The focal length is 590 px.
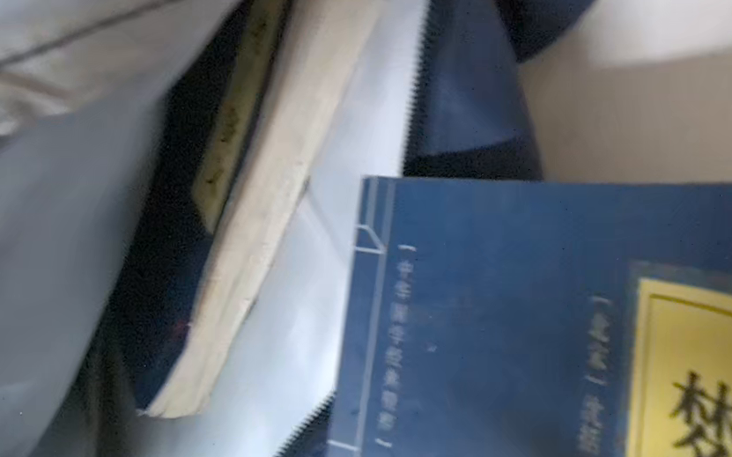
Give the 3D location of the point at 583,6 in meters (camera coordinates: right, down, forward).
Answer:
(0.065, -0.061, 0.173)

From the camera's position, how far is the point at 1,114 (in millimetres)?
134

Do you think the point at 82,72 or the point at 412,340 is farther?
the point at 82,72

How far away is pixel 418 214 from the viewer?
0.388ft

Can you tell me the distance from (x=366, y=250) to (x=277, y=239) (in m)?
0.10

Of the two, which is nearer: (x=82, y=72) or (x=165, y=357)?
(x=82, y=72)

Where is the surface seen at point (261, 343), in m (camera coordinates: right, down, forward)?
(-0.038, 0.042, 0.232)

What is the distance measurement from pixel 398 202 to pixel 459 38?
0.168 feet

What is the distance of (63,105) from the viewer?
13.9 cm

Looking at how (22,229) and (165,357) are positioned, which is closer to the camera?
(22,229)

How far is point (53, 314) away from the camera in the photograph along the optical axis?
0.628 feet

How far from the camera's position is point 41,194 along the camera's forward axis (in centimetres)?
15.9

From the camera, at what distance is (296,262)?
8.63 inches

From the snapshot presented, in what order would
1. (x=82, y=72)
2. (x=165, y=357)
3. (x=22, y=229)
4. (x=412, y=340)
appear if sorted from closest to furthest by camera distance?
(x=412, y=340), (x=82, y=72), (x=22, y=229), (x=165, y=357)

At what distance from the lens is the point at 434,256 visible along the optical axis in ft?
0.37

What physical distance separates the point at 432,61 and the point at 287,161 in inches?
2.99

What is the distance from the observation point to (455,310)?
0.352 ft

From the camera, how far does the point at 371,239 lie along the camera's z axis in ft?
0.40

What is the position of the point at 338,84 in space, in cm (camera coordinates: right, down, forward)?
(-0.7, -4.3, 19.9)

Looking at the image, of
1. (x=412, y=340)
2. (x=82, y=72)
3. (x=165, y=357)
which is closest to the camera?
(x=412, y=340)

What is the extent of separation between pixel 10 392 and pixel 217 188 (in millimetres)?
86

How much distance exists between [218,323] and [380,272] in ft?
0.43

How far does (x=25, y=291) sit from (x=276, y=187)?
0.255 feet
